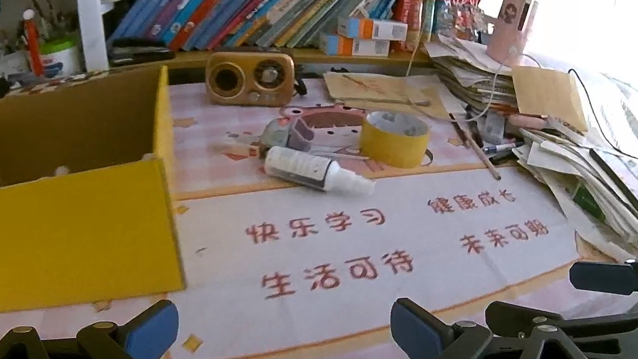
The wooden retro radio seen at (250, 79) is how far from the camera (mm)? about 536mm
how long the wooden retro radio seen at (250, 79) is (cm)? about 13.8cm
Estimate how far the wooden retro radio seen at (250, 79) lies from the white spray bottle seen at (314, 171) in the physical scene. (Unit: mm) about 241mm
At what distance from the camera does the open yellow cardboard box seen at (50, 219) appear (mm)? about 204mm
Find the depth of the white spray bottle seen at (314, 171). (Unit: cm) about 37.5cm
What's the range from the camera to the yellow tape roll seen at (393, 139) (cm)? about 42.4cm
